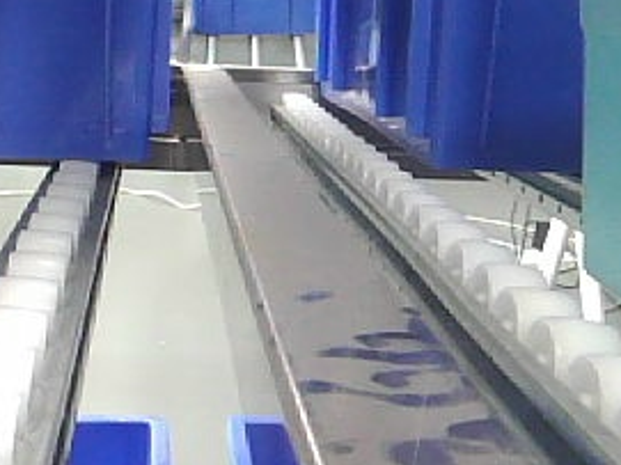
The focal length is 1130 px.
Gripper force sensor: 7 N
Depth of the roller tracks located at (x=8, y=402) from the viewer? Its depth is about 12.1 inches.
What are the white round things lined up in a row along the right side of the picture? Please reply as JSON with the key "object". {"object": "white rollers"}
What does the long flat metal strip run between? The long metal strip runs between two rows of white rollers.
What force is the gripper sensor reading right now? 7 N
Which is nearer to the camera, would you say: pixel (x=363, y=317) or pixel (x=406, y=379)? Pixel (x=406, y=379).
Find the real distance, not the image one, between pixel (x=324, y=356) and the roller tracks located at (x=8, y=402). 3.5 inches
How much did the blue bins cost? Can't tell from a photo.
